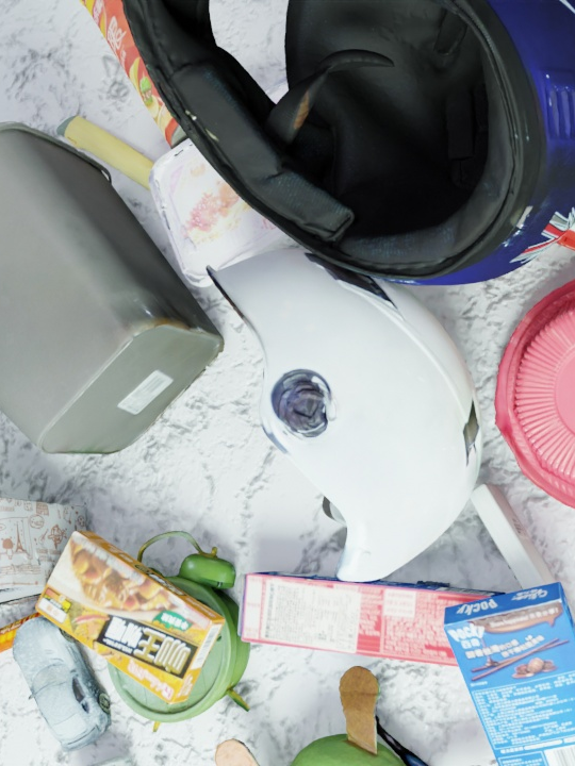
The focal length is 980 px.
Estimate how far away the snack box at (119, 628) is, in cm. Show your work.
Opposite edges: (55, 565), (204, 664)
Physical size ~ 14.5 cm
Size in pixels = sqrt((204 - 55)**2 + (664 - 565)**2) = 179 px
Depth = focal length * physical size / size in pixels = 980 * 14.5 / 179 = 79.4 cm
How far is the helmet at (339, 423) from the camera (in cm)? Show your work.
Opposite edges: (272, 251), (423, 553)
Physical size ~ 24.8 cm
Size in pixels = sqrt((423 - 272)**2 + (553 - 251)**2) = 338 px
Depth = focal length * physical size / size in pixels = 980 * 24.8 / 338 = 71.9 cm
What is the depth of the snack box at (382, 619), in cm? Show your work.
Opposite edges: (245, 575), (475, 600)
Physical size ~ 18.2 cm
Size in pixels = sqrt((475 - 245)**2 + (600 - 575)**2) = 231 px
Depth = focal length * physical size / size in pixels = 980 * 18.2 / 231 = 77.2 cm
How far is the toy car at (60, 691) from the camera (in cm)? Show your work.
Opposite edges: (29, 619), (94, 742)
Physical size ~ 12.2 cm
Size in pixels = sqrt((94 - 29)**2 + (742 - 619)**2) = 139 px
Depth = focal length * physical size / size in pixels = 980 * 12.2 / 139 = 86.0 cm
